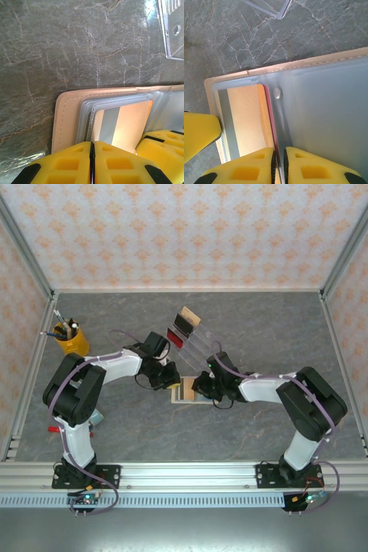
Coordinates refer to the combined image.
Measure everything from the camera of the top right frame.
| camera depth of the red card at (272, 123) | 90 mm |
| estimated 3D distance, the surface at (187, 147) to the red card at (272, 123) | 56 mm |
| the surface at (187, 147) depth (from camera) | 102 mm |
| direct distance the surface at (295, 134)–the surface at (335, 113) | 25 mm |
| sensor-to-surface at (295, 134) distance | 82 mm |
| the surface at (307, 156) distance from viewpoint | 76 mm |
| depth at the surface at (335, 113) | 66 mm |
